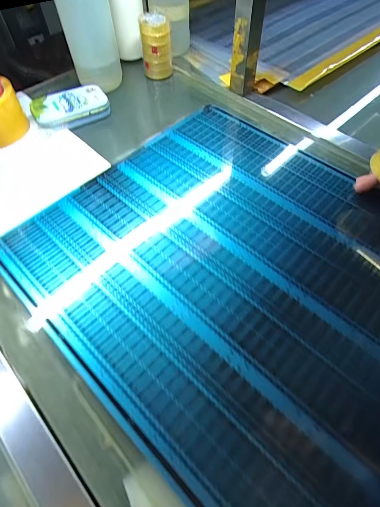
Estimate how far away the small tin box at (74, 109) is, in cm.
46.6
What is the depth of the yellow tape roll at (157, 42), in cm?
50.3
